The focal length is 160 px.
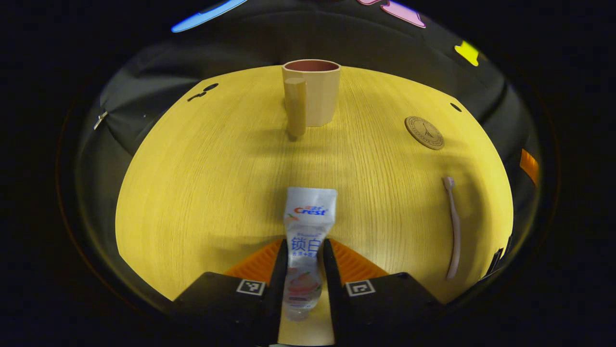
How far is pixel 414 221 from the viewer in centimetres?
14.6

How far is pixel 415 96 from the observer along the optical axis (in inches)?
11.17

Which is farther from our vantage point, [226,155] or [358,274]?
[226,155]

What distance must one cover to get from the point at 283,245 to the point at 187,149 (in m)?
0.24

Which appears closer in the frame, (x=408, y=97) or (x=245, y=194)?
(x=245, y=194)

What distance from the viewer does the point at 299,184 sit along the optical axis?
17.2 centimetres

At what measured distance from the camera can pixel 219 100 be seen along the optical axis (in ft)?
0.91

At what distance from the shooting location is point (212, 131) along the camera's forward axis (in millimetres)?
223

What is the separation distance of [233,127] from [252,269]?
0.23 meters

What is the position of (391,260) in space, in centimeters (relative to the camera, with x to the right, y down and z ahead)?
(9.0, 10.2, 12.6)

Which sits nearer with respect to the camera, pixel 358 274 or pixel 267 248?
pixel 358 274

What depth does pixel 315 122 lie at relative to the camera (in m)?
0.20

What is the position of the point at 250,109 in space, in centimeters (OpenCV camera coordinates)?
(-10.6, -14.1, 24.6)

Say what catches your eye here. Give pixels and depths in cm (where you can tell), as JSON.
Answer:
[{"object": "pink toothbrush", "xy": [456, 240]}, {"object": "white toothpaste tube", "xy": [305, 241], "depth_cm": 12.0}, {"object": "yellow wooden desktop", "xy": [217, 168], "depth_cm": 18.5}, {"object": "round brown coaster", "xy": [424, 132], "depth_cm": 21.2}, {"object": "beige cup", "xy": [312, 94], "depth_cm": 16.0}]

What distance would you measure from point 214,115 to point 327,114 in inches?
8.84

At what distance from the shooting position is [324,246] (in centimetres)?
12.6

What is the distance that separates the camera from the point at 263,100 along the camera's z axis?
0.26m

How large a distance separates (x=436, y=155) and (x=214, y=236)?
13.78 inches
